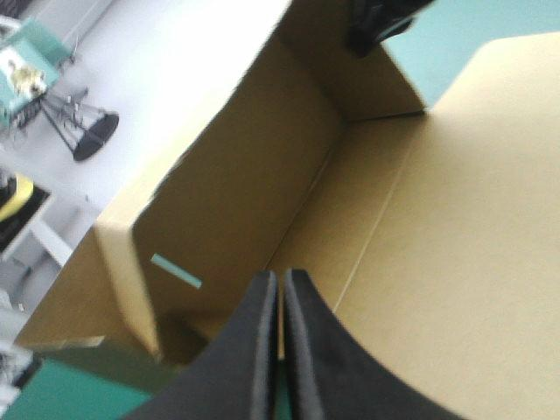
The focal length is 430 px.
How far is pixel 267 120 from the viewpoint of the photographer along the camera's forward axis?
454 mm

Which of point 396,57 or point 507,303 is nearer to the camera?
point 507,303

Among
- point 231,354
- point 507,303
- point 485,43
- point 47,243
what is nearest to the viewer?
point 231,354

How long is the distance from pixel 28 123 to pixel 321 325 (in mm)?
5759

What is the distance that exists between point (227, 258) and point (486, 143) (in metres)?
0.269

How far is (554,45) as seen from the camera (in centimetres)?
41.0

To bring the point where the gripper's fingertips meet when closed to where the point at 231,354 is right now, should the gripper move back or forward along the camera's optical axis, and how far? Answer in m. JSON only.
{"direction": "back", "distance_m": 0.043}

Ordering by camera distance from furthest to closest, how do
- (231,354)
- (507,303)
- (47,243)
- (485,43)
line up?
1. (47,243)
2. (485,43)
3. (507,303)
4. (231,354)

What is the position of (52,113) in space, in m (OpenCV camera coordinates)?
(-2.263, -0.757, 4.404)

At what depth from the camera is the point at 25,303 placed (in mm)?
2816

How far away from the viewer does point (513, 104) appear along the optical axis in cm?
40.2

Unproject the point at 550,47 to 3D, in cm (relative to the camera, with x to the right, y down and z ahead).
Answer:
(25.7, -13.2, 41.0)

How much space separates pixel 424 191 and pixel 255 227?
17.3 centimetres

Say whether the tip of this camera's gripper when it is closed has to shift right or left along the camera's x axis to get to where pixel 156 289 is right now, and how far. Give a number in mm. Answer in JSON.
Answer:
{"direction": "left", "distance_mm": 109}

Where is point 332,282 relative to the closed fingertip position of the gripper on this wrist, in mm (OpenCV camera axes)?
(51, 58, 293)

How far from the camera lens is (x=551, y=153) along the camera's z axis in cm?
35.6

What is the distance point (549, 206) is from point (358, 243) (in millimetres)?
160

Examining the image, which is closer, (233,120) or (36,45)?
(233,120)

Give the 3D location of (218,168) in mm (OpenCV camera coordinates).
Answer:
(-57, -19, 419)

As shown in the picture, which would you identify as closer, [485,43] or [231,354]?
[231,354]

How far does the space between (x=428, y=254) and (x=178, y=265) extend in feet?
0.731

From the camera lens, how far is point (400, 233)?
399 mm

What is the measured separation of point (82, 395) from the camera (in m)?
0.538

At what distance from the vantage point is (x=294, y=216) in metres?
0.492

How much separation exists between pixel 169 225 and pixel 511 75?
1.157 feet

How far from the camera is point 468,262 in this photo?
1.143 ft

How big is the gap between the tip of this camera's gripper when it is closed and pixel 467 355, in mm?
252
